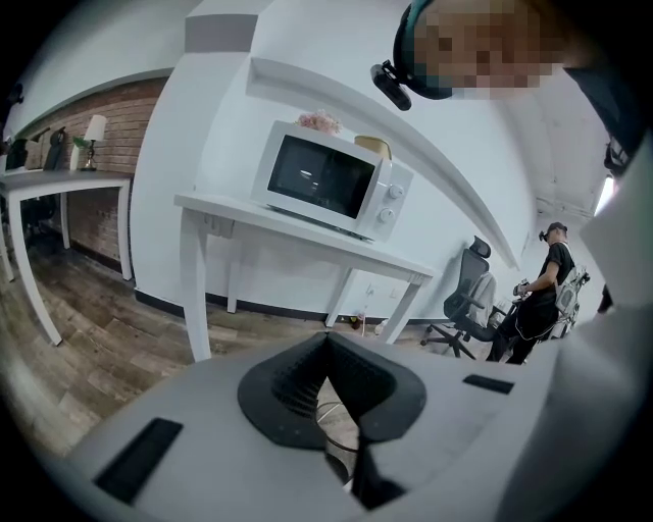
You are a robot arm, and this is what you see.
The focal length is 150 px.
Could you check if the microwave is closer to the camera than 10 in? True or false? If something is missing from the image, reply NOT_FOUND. False.
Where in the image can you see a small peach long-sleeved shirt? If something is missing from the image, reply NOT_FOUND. NOT_FOUND
